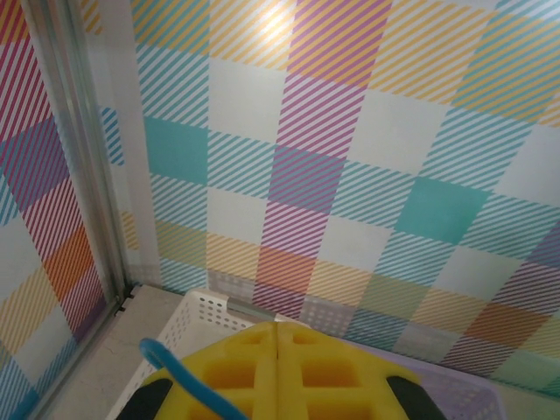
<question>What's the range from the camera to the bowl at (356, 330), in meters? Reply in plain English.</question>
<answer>The camera can't see the bowl from here.</answer>
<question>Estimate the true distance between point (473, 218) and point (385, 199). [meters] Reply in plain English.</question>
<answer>Looks like 0.112 m.</answer>
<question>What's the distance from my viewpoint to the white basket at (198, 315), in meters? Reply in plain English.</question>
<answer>That's 0.572 m.</answer>
